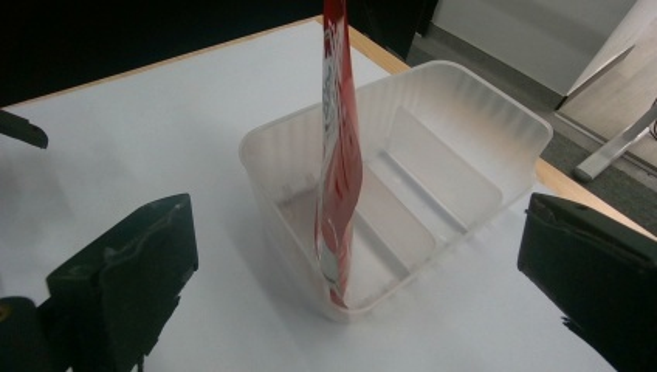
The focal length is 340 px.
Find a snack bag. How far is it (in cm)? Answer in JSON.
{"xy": [338, 200], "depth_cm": 12.8}
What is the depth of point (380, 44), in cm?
133.9
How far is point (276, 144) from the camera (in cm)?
26.8
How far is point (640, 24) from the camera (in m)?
1.385
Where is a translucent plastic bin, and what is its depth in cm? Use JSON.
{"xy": [429, 179], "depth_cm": 33.3}
